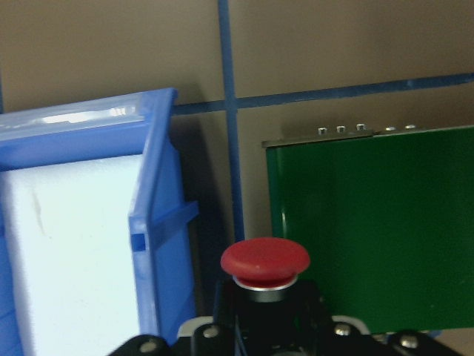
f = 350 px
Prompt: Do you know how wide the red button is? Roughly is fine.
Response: 4 centimeters

